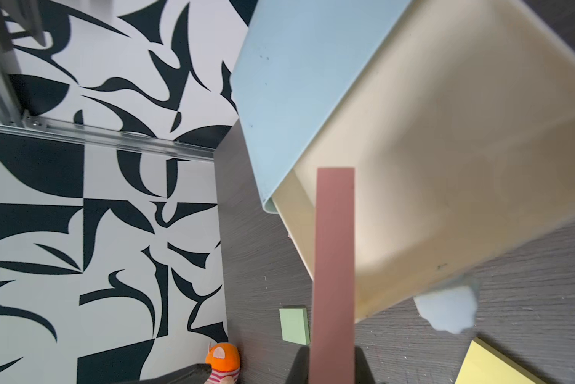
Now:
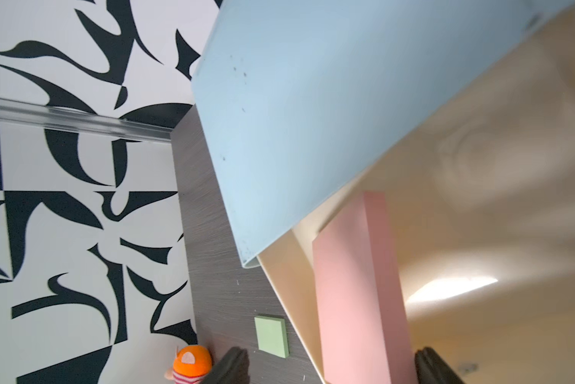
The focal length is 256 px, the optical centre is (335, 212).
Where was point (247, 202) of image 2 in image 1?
[267, 151]
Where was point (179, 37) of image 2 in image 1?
[224, 67]
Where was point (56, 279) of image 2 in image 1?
[115, 275]
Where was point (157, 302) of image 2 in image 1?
[194, 303]
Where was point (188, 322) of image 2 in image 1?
[220, 324]
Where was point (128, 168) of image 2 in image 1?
[177, 183]
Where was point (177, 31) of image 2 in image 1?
[223, 62]
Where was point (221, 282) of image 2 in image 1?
[251, 281]
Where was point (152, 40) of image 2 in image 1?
[203, 71]
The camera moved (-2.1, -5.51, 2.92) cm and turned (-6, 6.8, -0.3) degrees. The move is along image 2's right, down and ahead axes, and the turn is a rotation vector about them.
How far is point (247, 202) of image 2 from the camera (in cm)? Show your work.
Same point in image 1: (267, 151)
Lens distortion: small
With the camera's turn undone = (267, 151) rotated by (6, -6.8, 0.3) degrees = (231, 118)
Parallax in y = 118 - 202 = -84 px
Pixels from centre = 118 - 212 = -94 px
Depth = (focal length × move down - pixels from centre × move ahead) / parallax = (256 × (-5.51) - (-94) × 2.92) / (-84) = (-1410.56 - (-274.48)) / (-84) = -1136.08 / (-84) = 13.5 cm
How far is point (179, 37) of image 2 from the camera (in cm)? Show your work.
Same point in image 1: (224, 67)
Lens distortion: small, but non-square pixels can throw off triangulation
Depth ≈ 43.8 cm
